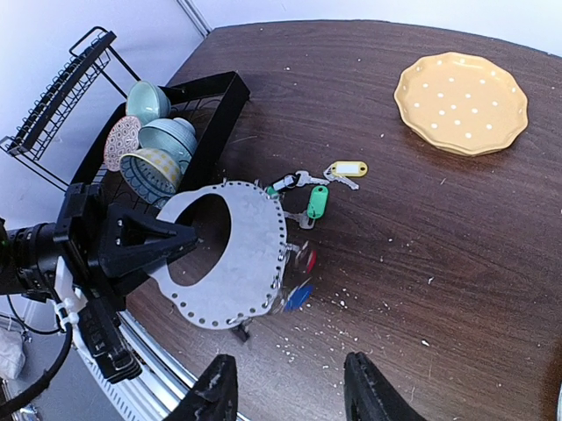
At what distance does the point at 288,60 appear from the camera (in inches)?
21.26

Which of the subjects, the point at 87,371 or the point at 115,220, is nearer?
the point at 115,220

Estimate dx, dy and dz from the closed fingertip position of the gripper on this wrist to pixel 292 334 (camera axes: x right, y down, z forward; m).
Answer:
(0.008, 0.093, 0.235)

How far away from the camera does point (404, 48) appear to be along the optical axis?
447 mm

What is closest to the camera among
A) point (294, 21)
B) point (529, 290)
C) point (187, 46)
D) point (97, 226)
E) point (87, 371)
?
point (97, 226)

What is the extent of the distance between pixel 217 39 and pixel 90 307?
75.7cm

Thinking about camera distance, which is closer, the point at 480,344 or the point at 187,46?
the point at 480,344

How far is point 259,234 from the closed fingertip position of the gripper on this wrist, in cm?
16.4

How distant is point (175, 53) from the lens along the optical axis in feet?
2.43

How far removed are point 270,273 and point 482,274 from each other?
234mm

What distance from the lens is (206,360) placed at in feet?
1.15

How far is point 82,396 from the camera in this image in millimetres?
394

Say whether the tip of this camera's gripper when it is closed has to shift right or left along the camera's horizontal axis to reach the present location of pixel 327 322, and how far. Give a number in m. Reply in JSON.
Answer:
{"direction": "right", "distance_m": 0.046}

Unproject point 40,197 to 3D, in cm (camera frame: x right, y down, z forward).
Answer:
(-59.9, -2.5, 56.3)

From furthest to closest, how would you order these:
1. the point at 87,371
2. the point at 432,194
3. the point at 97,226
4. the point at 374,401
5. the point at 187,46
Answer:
the point at 187,46 > the point at 87,371 > the point at 432,194 > the point at 97,226 > the point at 374,401

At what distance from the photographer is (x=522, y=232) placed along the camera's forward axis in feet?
0.88

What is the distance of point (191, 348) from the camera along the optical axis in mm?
366

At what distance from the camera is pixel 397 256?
1.050 ft

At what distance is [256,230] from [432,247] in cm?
20.0

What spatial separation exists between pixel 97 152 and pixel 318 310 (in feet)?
2.06

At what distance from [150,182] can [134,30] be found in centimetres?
47.5

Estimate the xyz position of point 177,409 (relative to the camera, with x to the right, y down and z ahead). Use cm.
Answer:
(-2.7, 5.0, 6.0)

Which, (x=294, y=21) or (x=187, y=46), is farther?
(x=187, y=46)

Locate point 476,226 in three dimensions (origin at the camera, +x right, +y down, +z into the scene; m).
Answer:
(0.220, 0.021, 0.295)

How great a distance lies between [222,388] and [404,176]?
340 mm

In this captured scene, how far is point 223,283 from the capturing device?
20.9 cm

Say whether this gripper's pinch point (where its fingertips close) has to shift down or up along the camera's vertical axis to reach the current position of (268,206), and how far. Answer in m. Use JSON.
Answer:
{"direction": "up", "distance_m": 0.056}
